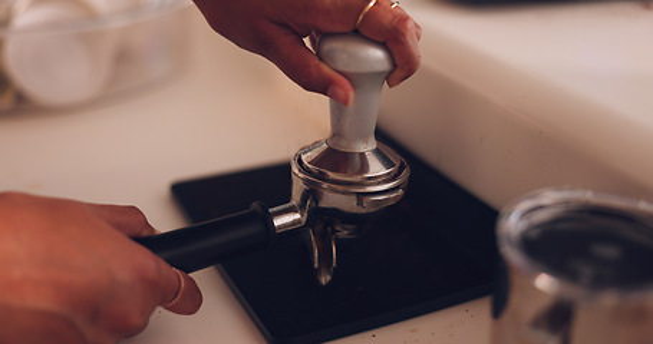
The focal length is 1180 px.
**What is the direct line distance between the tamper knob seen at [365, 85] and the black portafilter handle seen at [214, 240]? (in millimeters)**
124 mm

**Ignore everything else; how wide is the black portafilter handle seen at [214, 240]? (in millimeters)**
24 mm

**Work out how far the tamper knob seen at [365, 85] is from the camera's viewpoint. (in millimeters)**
682 mm

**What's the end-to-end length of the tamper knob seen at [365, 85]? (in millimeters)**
67 mm

